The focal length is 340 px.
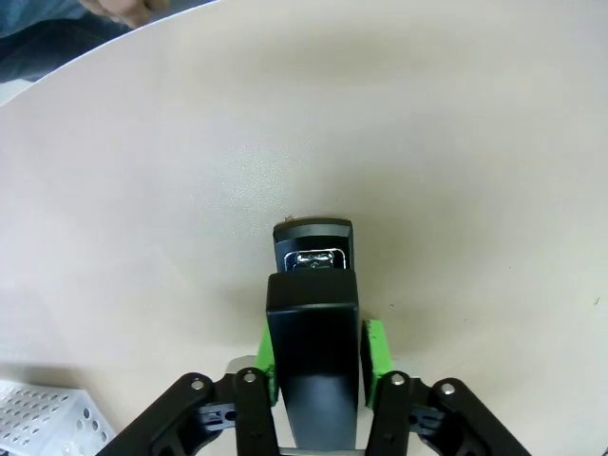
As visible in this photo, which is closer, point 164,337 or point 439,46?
point 439,46

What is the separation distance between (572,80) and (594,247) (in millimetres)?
92

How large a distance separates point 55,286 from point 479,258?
228 millimetres

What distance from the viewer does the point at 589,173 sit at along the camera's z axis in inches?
5.21

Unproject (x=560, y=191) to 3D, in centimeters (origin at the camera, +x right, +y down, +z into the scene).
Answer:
(12.6, -2.2, 13.6)

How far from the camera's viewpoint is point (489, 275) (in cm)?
15.1

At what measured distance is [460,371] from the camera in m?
0.169

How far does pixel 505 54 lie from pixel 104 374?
0.916ft

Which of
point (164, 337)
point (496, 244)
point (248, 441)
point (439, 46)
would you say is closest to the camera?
point (248, 441)

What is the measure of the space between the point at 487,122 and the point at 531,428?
223mm

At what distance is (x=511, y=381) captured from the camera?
173mm

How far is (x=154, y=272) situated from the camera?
156mm

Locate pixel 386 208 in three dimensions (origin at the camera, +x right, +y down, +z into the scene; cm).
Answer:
(3.4, -1.2, 14.3)

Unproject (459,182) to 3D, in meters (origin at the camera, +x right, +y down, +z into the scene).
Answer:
(0.067, -0.023, 0.138)

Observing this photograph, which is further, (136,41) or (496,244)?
(496,244)

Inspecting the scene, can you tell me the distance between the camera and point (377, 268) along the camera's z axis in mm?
151

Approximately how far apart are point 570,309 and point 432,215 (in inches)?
4.47

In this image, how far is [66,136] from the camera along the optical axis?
136 mm

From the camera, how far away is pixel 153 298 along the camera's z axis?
0.161 m

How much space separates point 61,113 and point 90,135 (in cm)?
2.4

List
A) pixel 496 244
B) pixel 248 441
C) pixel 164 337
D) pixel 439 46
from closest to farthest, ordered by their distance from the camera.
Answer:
pixel 248 441 < pixel 439 46 < pixel 496 244 < pixel 164 337

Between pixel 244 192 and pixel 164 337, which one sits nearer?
pixel 244 192

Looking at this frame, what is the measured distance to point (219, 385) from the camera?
0.355ft
